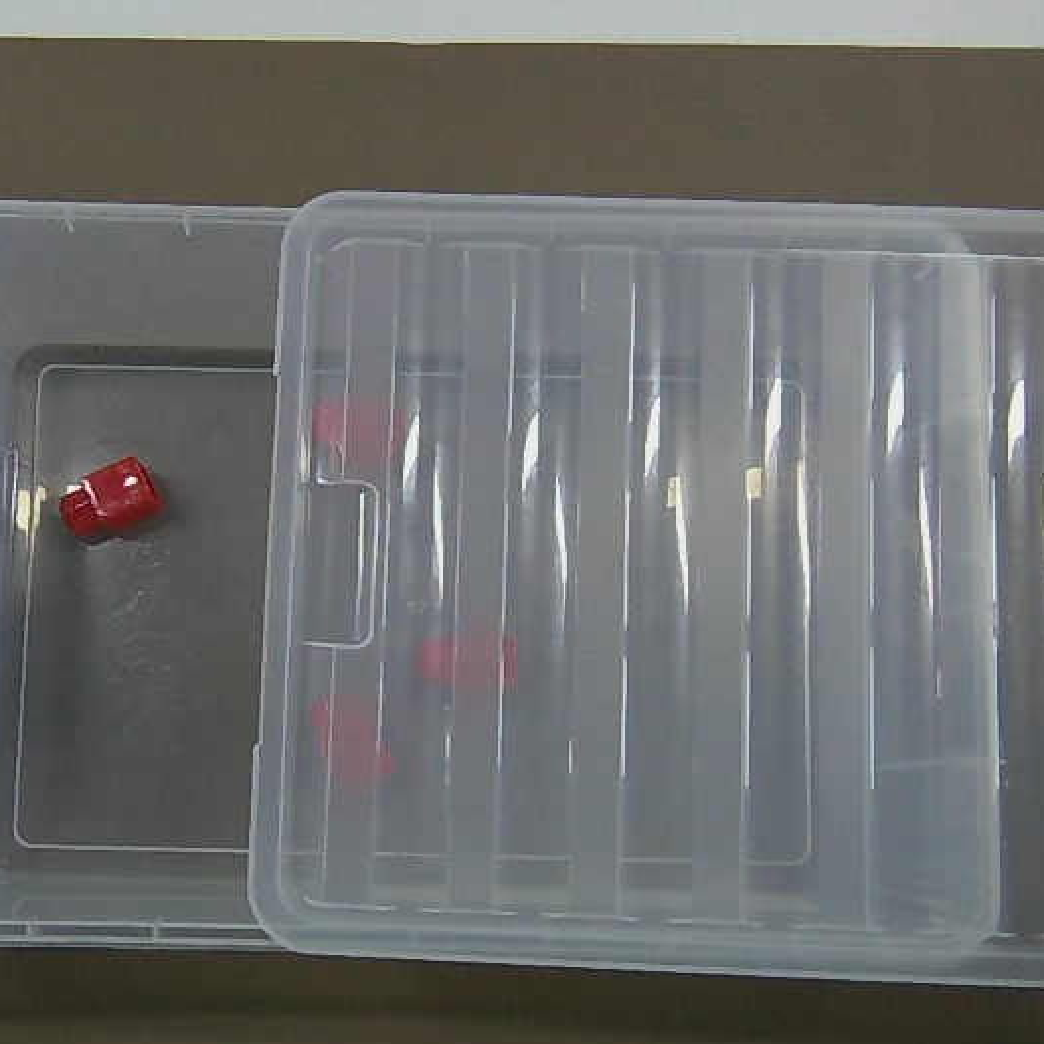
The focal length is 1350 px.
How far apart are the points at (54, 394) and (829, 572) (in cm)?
49.5
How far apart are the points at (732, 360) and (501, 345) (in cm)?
11.9
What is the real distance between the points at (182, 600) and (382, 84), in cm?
36.5
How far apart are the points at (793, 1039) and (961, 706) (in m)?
0.265
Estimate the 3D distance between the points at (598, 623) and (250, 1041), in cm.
35.3
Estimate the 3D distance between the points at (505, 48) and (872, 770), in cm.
53.1
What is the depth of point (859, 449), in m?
0.689
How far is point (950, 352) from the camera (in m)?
0.695
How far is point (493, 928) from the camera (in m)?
0.663
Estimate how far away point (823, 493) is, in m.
0.683
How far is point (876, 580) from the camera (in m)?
0.680
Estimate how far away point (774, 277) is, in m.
0.689
